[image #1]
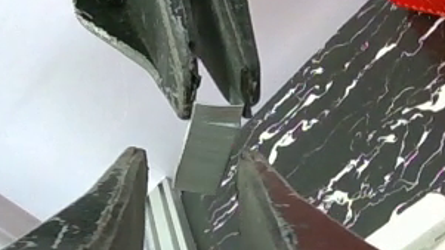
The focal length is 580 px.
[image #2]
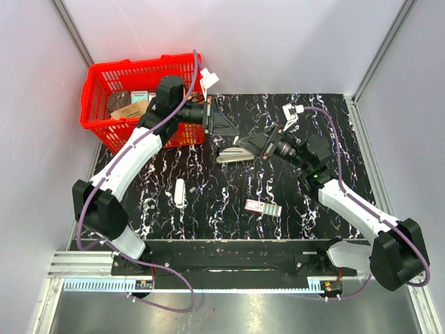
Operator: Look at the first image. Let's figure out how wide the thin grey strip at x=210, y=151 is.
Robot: 1.2 cm
